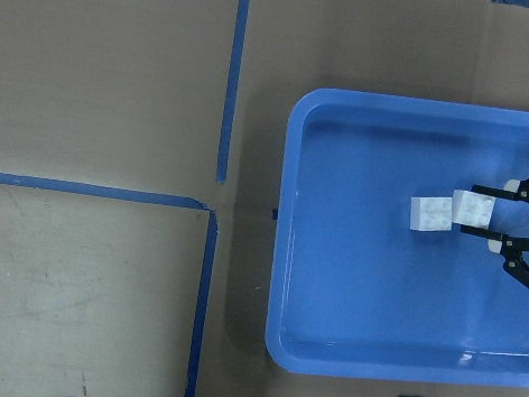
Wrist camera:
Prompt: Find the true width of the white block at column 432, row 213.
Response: 3.6 cm

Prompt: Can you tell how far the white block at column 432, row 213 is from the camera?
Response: 48.3 cm

